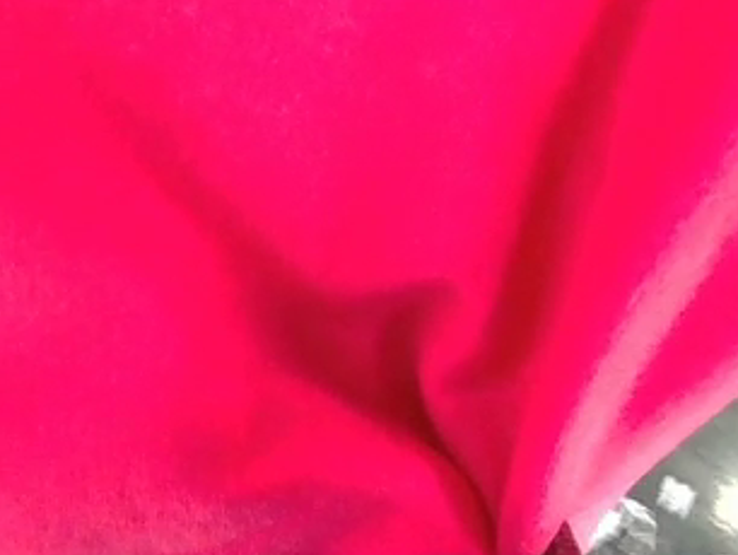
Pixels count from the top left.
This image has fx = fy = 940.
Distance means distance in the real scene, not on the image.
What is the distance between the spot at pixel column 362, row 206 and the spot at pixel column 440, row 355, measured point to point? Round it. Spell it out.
Two centimetres.
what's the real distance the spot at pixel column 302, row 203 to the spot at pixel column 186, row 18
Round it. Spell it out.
Two centimetres.
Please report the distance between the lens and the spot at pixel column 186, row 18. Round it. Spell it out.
Eleven centimetres.
